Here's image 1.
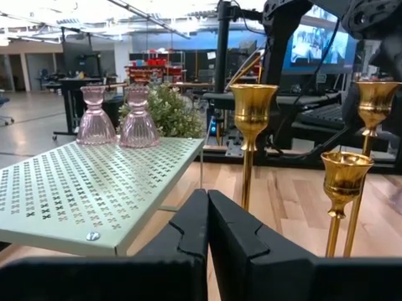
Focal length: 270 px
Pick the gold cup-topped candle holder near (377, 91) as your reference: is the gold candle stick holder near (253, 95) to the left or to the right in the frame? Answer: left
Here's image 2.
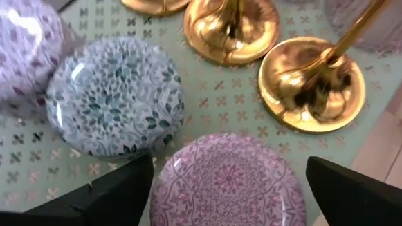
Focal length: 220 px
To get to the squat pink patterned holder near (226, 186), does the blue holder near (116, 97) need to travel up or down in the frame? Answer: down
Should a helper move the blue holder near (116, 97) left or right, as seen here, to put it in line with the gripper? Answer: right
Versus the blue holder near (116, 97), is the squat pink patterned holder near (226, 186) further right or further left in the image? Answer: right
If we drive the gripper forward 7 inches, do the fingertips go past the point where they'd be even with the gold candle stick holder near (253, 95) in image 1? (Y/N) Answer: Y.
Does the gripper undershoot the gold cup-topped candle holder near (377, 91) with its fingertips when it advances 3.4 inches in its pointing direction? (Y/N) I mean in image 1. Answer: Y.
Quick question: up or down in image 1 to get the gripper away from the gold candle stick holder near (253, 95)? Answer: down
